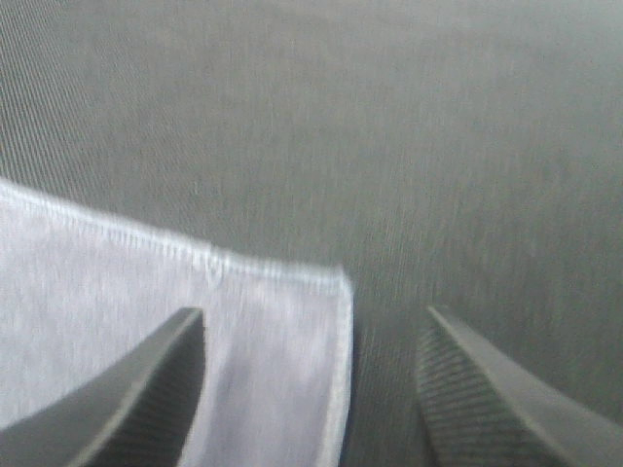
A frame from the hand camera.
the surface at (371,444) distance from the surface at (601,389) (inches)	3.5
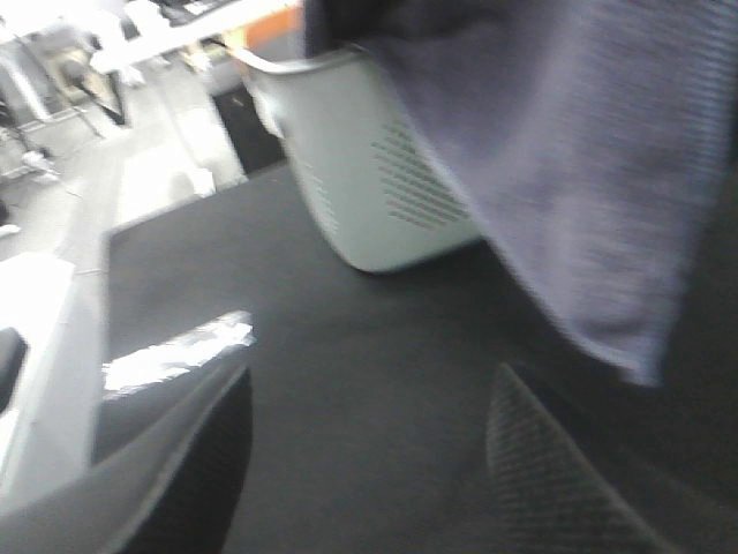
the surface at (594,444) distance from the surface at (674,530) (inches)	0.9
